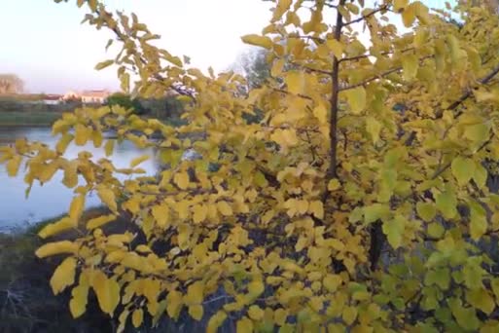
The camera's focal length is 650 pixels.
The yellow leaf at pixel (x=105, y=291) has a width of 0.04 metres.
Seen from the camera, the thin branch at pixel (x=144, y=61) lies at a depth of 1.66 metres.
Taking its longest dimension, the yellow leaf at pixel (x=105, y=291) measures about 0.08 metres.
